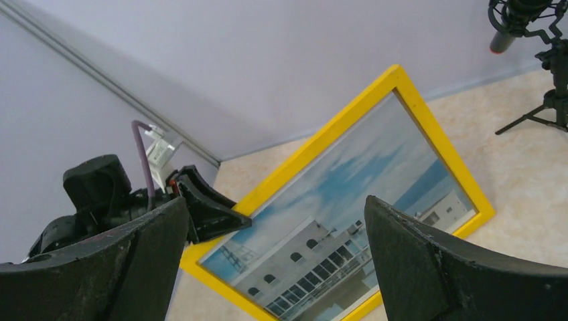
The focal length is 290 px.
[request] In the actual world, the spot at (309, 38) is how far from the spot at (362, 153)? Measure in inches. Answer in a sentence.
[reply] From the spot at (309, 38) to the spot at (362, 153) it is 15.5 inches.
[request] Let me know the depth of the spot at (57, 156). Measure in inches. Answer in a sentence.
[reply] The spot at (57, 156) sits 30.6 inches from the camera.
[request] What is the distance between the camera and the spot at (309, 38)? Measure in inches. Answer in a sentence.
[reply] Measured from the camera, the spot at (309, 38) is 27.2 inches away.
